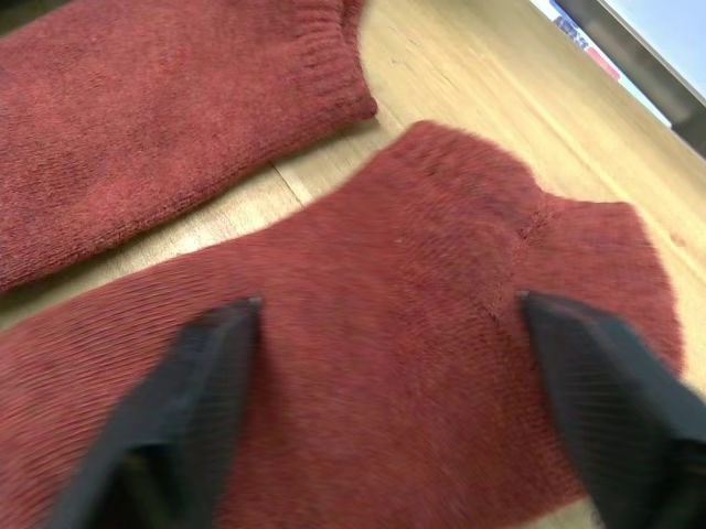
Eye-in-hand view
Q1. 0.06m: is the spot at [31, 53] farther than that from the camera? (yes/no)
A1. Yes.

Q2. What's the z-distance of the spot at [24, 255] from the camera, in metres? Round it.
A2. 0.11m.

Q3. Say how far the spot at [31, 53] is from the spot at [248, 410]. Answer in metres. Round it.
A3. 0.13m.

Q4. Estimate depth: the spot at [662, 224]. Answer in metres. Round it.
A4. 0.14m.

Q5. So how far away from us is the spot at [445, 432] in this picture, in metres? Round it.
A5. 0.10m.

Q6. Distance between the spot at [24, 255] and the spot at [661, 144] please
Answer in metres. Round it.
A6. 0.20m.

